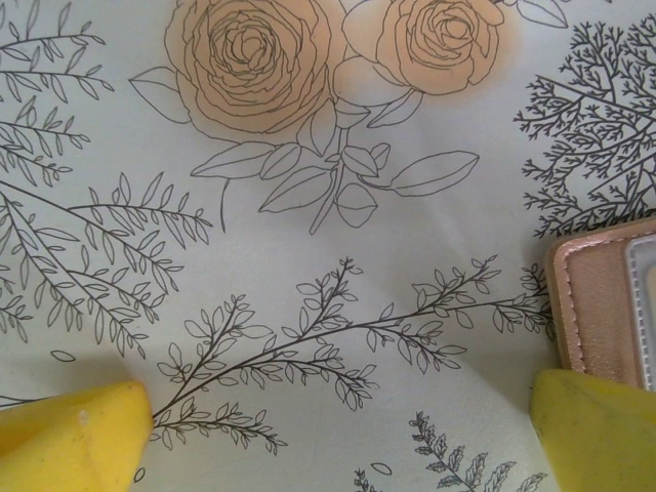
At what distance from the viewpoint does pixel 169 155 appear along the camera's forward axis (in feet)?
0.30

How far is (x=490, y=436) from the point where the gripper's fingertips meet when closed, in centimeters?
3.7

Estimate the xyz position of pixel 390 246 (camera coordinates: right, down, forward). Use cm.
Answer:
(1.3, 0.0, 9.1)

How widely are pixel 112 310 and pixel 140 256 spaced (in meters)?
0.01

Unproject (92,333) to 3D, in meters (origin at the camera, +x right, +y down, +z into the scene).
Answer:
(-0.056, 0.021, 0.093)

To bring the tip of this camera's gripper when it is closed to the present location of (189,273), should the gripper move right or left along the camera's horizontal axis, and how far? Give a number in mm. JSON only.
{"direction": "left", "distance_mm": 35}

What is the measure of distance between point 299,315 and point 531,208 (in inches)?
2.29

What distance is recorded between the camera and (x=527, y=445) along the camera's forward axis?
0.308ft

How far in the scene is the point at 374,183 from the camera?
90 mm

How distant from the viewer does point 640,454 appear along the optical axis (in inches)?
2.42

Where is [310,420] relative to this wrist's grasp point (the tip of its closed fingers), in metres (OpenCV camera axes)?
(-0.007, 0.007, 0.000)

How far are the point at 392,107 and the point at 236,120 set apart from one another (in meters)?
0.04

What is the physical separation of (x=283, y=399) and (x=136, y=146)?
0.07 metres

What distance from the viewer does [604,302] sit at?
9.1cm

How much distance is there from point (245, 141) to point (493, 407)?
84 mm

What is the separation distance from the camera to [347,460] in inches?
3.73

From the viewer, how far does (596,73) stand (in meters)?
0.09

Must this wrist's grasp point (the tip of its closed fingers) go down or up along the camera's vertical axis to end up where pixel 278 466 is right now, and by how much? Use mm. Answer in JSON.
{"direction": "down", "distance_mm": 18}

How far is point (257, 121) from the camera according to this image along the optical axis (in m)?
0.09

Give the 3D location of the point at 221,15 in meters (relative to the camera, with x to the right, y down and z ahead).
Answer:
(-0.024, -0.051, 0.088)

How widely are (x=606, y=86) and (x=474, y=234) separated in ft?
0.14

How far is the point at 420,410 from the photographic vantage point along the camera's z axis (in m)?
0.09
